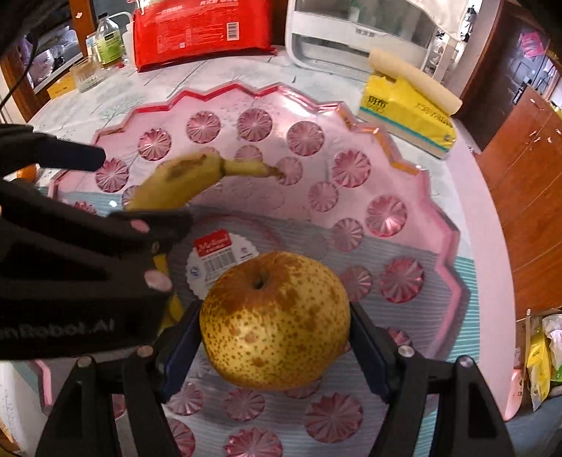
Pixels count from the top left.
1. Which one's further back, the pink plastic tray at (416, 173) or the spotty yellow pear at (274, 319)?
The pink plastic tray
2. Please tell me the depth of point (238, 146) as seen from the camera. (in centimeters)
~17.8 centimeters
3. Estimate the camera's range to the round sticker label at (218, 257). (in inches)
~6.2 inches
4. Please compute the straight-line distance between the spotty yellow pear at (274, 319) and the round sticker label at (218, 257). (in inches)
~3.7 inches
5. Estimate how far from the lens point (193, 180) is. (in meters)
~0.145 meters
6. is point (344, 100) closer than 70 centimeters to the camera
Yes
